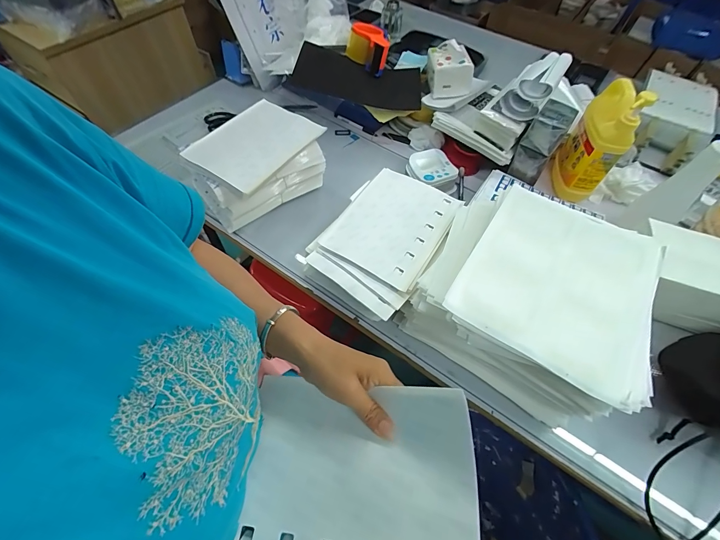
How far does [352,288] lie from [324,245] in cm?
8.9

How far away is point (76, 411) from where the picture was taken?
17.8 centimetres

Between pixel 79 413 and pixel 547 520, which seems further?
pixel 547 520

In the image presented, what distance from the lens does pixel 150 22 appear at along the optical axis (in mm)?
1182

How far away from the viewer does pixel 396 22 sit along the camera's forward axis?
102.6 cm

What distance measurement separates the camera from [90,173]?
0.216 m

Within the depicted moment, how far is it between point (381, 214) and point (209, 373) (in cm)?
42.8

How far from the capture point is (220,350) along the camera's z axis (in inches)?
10.06

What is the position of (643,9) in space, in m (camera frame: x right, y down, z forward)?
(1.616, -1.491, 1.935)

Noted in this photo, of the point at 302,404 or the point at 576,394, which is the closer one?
the point at 302,404

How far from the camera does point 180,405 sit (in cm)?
22.5

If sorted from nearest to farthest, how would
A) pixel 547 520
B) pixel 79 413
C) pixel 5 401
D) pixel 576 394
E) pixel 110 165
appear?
pixel 5 401 < pixel 79 413 < pixel 110 165 < pixel 576 394 < pixel 547 520

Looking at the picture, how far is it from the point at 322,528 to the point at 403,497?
0.251 ft

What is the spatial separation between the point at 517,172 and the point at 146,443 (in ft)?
2.561

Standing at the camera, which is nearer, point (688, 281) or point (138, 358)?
point (138, 358)

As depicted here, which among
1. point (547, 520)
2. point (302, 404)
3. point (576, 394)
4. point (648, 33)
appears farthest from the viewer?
point (648, 33)

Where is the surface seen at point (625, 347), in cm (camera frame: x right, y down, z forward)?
(32.2, 9.4, 41.1)

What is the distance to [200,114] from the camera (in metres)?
0.842

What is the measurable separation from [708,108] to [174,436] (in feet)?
4.192

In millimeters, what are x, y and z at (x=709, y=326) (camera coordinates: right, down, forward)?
(597, 97, 579)

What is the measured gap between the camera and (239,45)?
849mm

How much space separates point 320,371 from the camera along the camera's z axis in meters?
0.320

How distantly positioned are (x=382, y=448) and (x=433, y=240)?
1.181 ft
